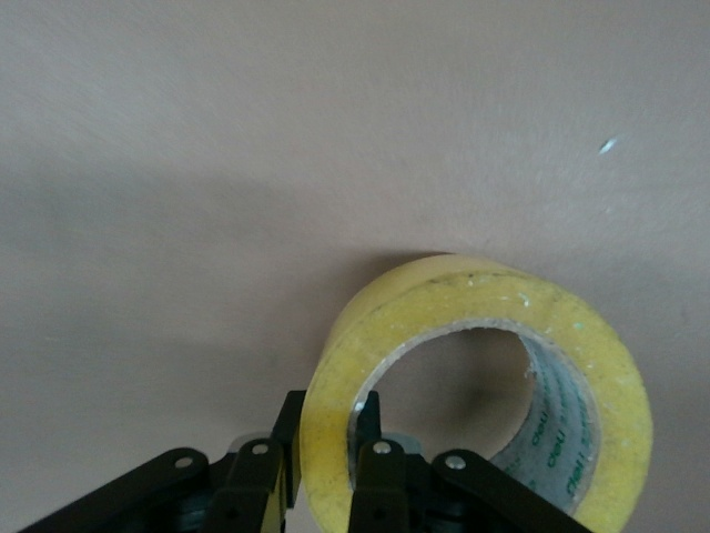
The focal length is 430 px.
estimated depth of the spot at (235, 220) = 17.8 centimetres.
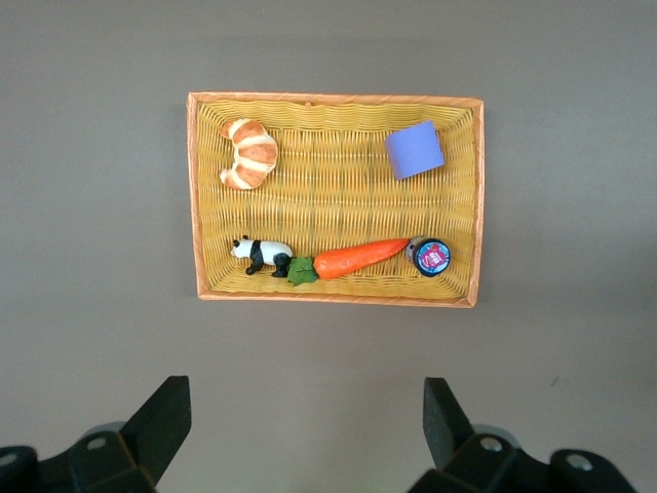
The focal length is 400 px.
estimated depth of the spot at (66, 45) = 58.3 centimetres.
